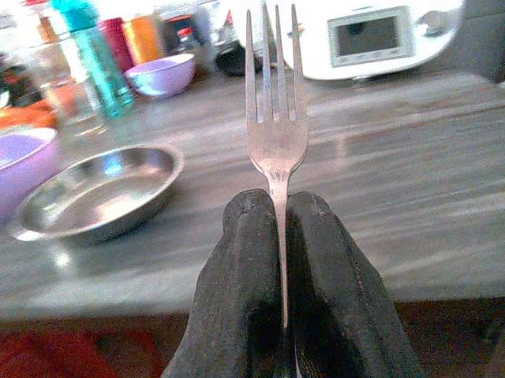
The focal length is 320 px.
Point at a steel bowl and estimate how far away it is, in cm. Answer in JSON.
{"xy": [111, 192], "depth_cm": 33.0}
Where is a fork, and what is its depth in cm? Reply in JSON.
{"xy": [278, 141], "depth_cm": 11.4}
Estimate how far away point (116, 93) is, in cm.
61.5
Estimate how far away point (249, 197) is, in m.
0.090
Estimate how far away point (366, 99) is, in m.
0.436
